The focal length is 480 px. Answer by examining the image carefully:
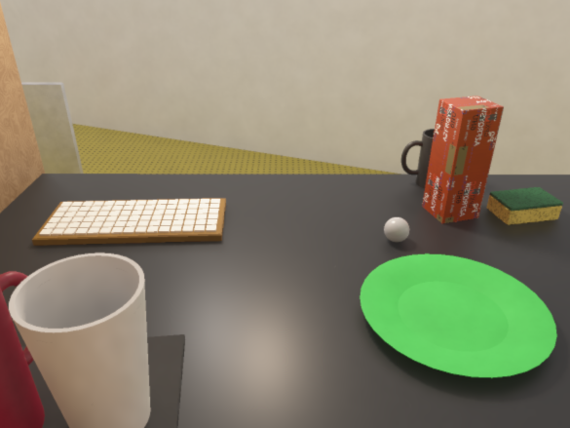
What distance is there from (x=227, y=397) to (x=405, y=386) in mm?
193

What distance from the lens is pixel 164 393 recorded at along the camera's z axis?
1.175 feet

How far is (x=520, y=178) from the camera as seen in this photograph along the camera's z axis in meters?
0.997

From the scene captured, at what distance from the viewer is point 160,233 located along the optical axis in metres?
0.776

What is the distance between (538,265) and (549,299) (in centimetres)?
8.3

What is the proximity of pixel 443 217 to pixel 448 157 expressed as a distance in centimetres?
10.6

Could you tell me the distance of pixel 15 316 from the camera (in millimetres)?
263

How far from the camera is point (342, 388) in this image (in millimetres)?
522

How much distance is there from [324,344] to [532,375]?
23.2cm

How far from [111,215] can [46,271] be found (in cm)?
54.1

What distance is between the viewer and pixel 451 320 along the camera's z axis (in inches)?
24.15

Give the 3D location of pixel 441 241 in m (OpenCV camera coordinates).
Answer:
(0.255, 0.044, 0.785)

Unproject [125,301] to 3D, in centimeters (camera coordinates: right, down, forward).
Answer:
(-10.8, 6.0, 32.5)

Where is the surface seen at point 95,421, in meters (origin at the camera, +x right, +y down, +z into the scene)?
(-0.118, 0.130, 0.299)

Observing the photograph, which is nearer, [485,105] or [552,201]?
[485,105]

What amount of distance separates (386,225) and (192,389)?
1.321 feet

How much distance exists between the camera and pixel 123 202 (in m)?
0.864

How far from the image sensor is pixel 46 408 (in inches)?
13.62

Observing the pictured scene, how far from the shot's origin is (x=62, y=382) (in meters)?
0.277

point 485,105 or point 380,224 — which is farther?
point 380,224
